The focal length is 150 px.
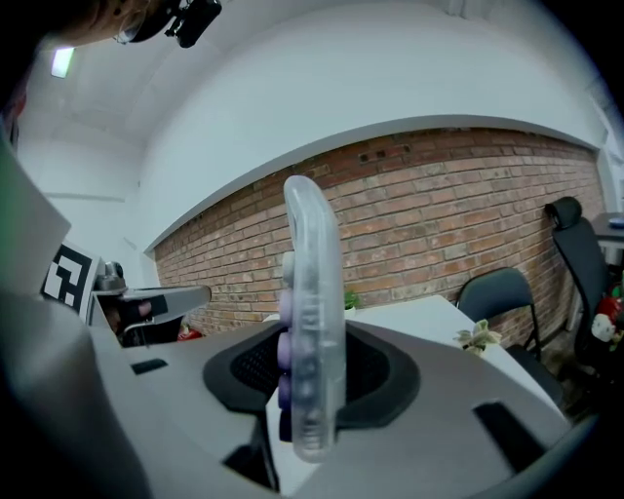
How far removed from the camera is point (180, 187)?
2.378 feet

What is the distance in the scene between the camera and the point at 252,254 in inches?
29.11

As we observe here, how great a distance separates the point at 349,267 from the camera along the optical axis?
0.59 m

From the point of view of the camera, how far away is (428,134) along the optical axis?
0.44 meters

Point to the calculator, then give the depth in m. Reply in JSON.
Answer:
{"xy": [310, 332], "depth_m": 0.075}

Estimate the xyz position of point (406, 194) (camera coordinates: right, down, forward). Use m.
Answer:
(0.365, -0.209, 0.500)

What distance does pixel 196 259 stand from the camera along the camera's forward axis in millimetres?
919

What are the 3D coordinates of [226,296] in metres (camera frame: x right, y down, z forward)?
(-0.539, 0.308, 0.829)

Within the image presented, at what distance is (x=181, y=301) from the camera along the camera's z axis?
0.390 feet

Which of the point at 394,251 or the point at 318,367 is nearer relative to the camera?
the point at 318,367

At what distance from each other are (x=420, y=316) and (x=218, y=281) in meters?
1.06

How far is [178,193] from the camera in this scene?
0.73 m

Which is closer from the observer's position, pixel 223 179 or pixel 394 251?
pixel 394 251

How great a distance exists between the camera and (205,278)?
2.931ft

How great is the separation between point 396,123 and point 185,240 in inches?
57.85

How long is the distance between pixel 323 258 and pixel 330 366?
62 millimetres

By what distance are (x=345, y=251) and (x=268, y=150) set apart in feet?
1.69

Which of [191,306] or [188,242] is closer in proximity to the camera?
[191,306]
